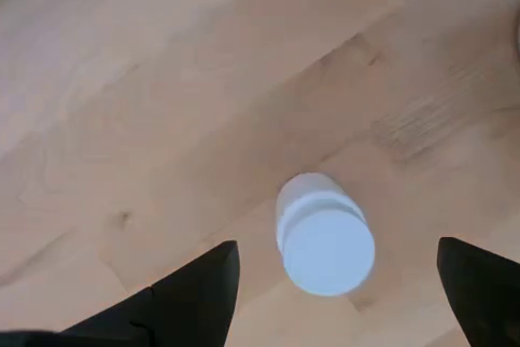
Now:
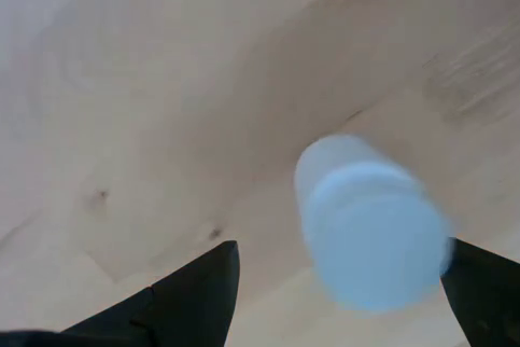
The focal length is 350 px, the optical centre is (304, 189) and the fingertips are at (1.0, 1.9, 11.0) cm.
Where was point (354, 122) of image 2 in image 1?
[325, 164]
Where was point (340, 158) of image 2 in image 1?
[308, 188]
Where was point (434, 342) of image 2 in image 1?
out of view
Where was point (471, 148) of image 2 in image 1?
[414, 187]
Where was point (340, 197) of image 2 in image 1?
[301, 213]
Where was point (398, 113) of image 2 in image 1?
[357, 159]
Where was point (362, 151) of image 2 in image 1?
[326, 184]
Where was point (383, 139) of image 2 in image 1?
[346, 178]
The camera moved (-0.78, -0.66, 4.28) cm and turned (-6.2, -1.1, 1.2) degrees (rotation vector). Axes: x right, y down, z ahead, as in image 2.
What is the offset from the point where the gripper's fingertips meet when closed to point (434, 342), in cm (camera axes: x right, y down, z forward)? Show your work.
In image 1: out of view, so can't triangulate
Depth by eye ≈ 19.4 cm
Right of the camera ≈ 7.3 cm
Down from the camera ≈ 8.6 cm
From the fingertips = (right, down, depth) - fingertips = (7.3, 8.6, 19.4) - (1.0, 1.9, 11.0) = (6.3, 6.7, 8.4) cm
Between the fingers? no
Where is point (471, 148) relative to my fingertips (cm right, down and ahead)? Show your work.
In image 1: (414, 187)
Lens distortion: small
With the camera's turn undone = (414, 187) rotated by (6.2, 1.1, -1.2) degrees = (422, 146)
Parallax in x = 422 - 471 = -49 px
Pixels from centre = 422 - 304 = 118 px
Depth = (focal length × move right - pixels from centre × move ahead) / parallax = (350 × (-0.78) - 118 × 4.28) / (-49) = (-273 - 505.04) / (-49) = -778.04 / (-49) = 15.9 cm
Right of the camera = (x - centre x) × depth / focal length = (471 - 304) × 15.9 / 350 = 7.6 cm
Down from the camera = (y - centre y) × depth / focal length = (148 - 189) × 15.9 / 350 = -1.9 cm
From the fingertips = (right, down, depth) - fingertips = (7.6, -1.9, 15.9) - (1.0, 1.9, 11.0) = (6.6, -3.8, 4.9) cm
Between the fingers? no
